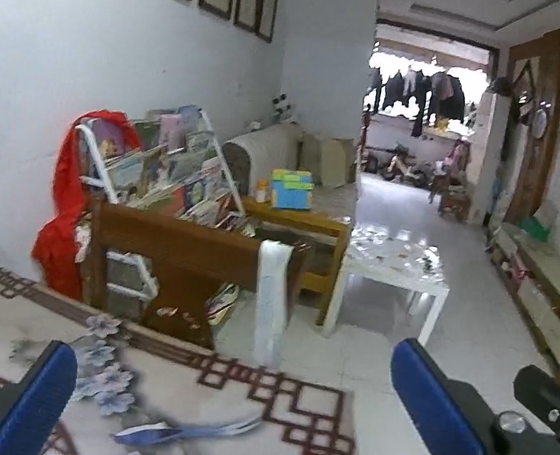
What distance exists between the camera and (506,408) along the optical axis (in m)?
1.564

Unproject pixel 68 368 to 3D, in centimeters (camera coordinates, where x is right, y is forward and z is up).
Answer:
(-6.5, 10.2, -4.5)

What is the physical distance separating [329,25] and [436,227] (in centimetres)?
239.3

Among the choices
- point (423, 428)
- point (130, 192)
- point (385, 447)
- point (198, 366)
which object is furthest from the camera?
point (385, 447)

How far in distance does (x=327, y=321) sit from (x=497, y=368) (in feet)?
3.479

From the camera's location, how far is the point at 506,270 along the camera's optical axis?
2.929m

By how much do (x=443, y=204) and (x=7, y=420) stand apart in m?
5.175

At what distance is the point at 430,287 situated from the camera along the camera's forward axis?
5.709 feet

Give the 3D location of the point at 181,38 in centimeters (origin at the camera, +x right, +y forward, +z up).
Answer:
(-41.9, 153.9, 84.1)

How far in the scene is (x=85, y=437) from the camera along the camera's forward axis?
0.408m

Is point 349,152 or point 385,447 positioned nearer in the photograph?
point 385,447

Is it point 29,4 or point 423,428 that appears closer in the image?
point 423,428

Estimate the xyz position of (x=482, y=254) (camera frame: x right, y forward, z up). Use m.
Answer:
(2.067, 3.556, -0.259)

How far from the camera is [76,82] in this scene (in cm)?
99.1

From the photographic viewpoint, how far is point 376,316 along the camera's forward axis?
7.333 feet

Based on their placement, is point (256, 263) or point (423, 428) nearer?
point (423, 428)

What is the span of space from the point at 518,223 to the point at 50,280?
3.979 m

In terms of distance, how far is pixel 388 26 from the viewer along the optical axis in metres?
4.648

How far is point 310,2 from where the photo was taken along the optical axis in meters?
3.013

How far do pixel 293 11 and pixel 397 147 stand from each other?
10.656 feet

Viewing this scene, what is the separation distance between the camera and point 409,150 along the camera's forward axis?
18.650 ft

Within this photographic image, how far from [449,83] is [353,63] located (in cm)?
246.2

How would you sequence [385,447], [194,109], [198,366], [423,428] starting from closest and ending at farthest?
[423,428]
[198,366]
[385,447]
[194,109]
